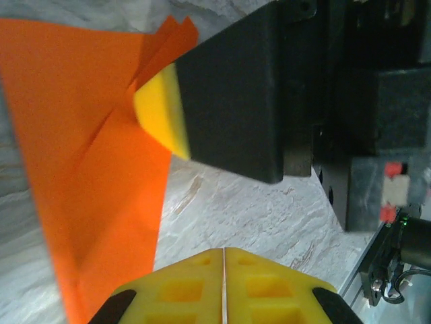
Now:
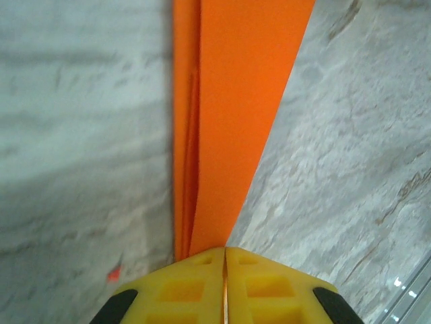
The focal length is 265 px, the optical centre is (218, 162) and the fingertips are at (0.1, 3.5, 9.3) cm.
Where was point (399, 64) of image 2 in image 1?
[251, 198]
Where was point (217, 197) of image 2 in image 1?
out of view
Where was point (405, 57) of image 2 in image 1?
[255, 191]
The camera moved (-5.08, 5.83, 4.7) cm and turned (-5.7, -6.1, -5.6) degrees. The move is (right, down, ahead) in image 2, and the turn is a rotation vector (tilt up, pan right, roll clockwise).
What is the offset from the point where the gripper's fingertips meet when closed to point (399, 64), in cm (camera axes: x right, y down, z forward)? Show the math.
Same point in image 1: (251, 198)
Lens distortion: small
Corrected for the turn = (251, 198) rotated by (5.7, 6.1, 5.6) degrees = (277, 176)
Parallax in x = 277 - 399 = -122 px
Pixels from centre = 277 - 218 = 59 px
Depth = (focal length * move right - pixels from centre * move ahead) / parallax = (265 * (-5.08) - 59 * 4.7) / (-122) = (-1346.2 - 277.3) / (-122) = -1623.5 / (-122) = 13.3 cm
Right of the camera ~ 9.2 cm
Down from the camera ~ -5.0 cm
Offset = (right, down, depth) - fingertips = (9.2, -5.0, 13.3) - (0.1, 3.5, 9.3) = (9.1, -8.5, 4.0) cm
Between the fingers? no
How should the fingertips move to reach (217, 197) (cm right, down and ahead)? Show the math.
Same point in image 1: out of view, so can't triangulate
Depth ~ 8.5 cm
Right of the camera = (x - centre x) * depth / focal length = (217 - 218) * 8.5 / 265 = 0.0 cm
Down from the camera = (y - centre y) * depth / focal length = (197 - 162) * 8.5 / 265 = 1.1 cm
Offset = (right, down, depth) - fingertips = (0.0, 1.1, 8.5) - (0.1, 3.5, 9.3) = (-0.1, -2.4, -0.8) cm
Between the fingers? no
